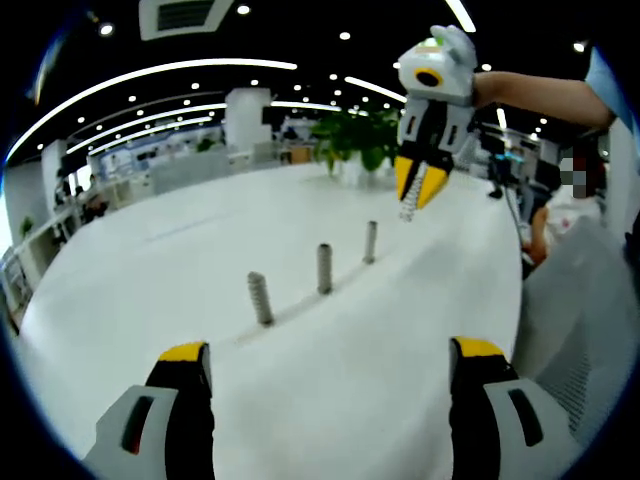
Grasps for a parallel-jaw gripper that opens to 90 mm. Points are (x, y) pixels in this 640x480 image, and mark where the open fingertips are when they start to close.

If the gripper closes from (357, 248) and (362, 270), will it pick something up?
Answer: No

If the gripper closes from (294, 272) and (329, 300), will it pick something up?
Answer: No

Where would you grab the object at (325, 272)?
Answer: [[309, 260], [344, 282]]

